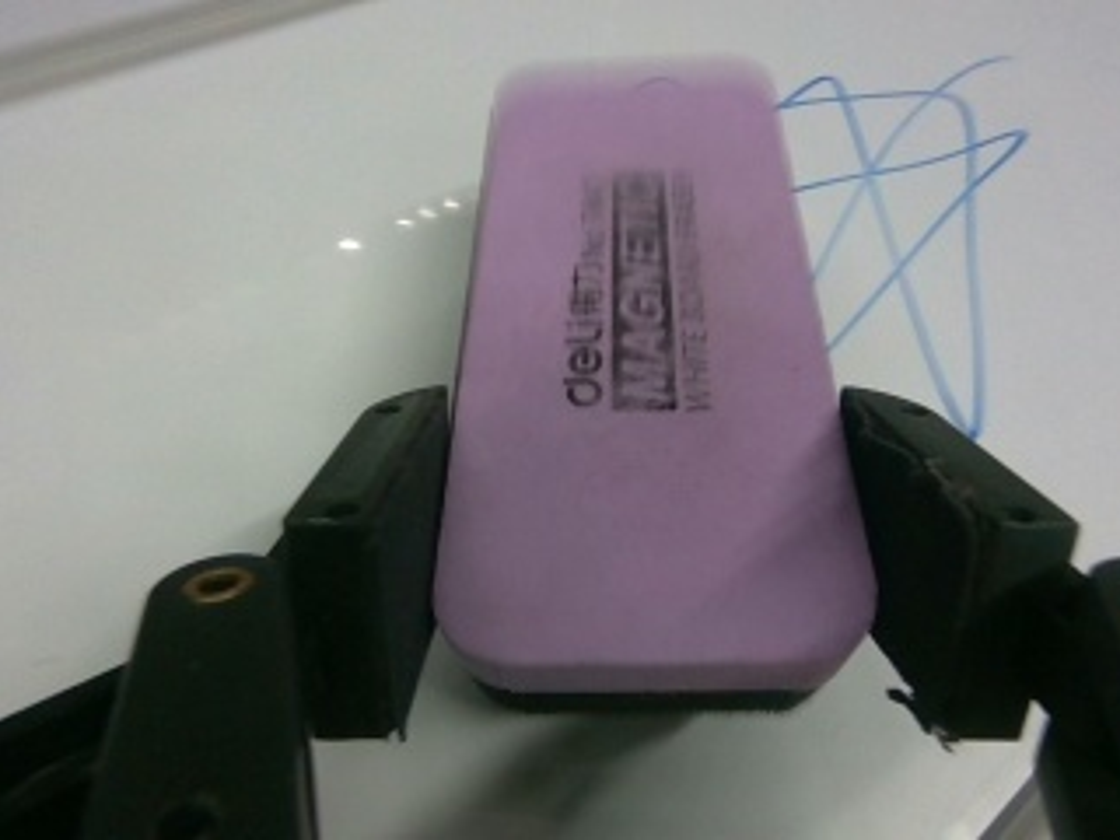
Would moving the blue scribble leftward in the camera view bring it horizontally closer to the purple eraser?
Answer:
Yes.
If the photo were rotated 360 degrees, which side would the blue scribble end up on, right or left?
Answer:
Right.
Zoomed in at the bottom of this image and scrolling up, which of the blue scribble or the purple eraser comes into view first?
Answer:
The purple eraser.
